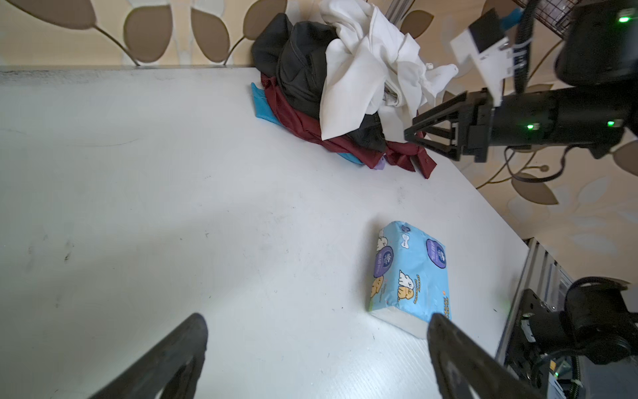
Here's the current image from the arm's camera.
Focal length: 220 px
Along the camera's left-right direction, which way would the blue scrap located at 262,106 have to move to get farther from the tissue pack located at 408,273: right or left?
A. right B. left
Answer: B
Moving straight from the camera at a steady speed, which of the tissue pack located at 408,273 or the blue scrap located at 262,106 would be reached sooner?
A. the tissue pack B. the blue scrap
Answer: A
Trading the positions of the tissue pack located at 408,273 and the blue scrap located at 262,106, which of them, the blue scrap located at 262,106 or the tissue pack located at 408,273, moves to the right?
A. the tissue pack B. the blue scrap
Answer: B
